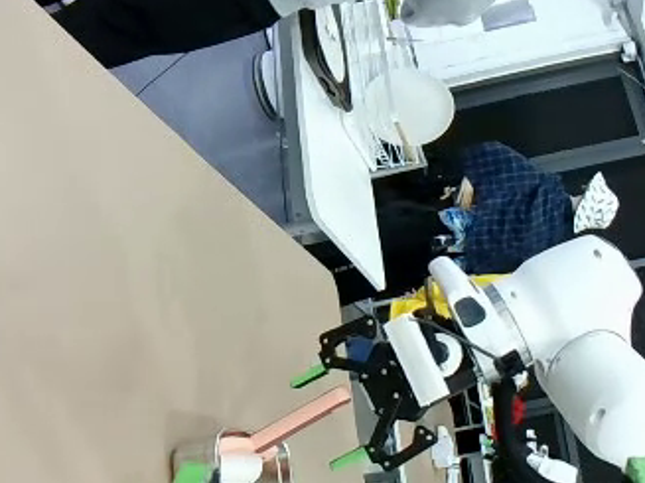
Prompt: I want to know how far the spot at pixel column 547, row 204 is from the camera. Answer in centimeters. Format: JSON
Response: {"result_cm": 312}

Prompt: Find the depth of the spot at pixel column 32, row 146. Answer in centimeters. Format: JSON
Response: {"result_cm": 55}

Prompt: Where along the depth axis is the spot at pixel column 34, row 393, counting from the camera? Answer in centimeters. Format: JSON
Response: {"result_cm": 49}

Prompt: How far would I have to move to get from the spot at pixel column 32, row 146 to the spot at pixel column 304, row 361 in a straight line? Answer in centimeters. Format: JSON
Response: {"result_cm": 62}

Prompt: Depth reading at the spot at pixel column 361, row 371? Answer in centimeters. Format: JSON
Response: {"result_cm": 67}

